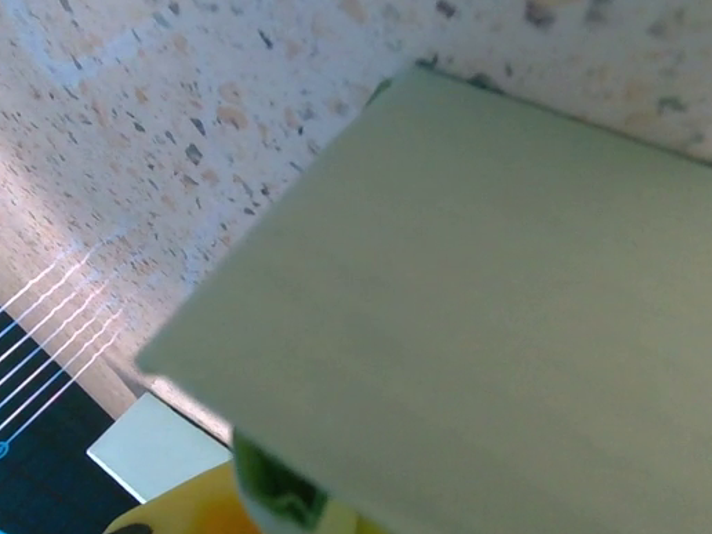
**Question:** From the camera, how far is point (138, 491)? [cm] Leave out the unit.
**Answer:** 24.2

**Question:** From the camera, how far is point (40, 392)? [cm] Leave out the unit.
**Answer:** 47.5

**Question:** From the camera, how far is point (22, 153)? [cm] Leave out the unit.
**Answer:** 13.2

**Question:** From the camera, how far is point (47, 358)? [cm] Leave out the unit.
**Answer:** 47.0

**Question:** From the camera, how far is point (207, 260)? [cm] Leave out the unit.
**Answer:** 11.3

**Question:** From the camera, how far is point (679, 112)? [cm] Leave out the unit.
**Answer:** 4.2

**Question:** please estimate depth for point (105, 91)
[cm] Leave out the unit.
**Answer:** 8.7

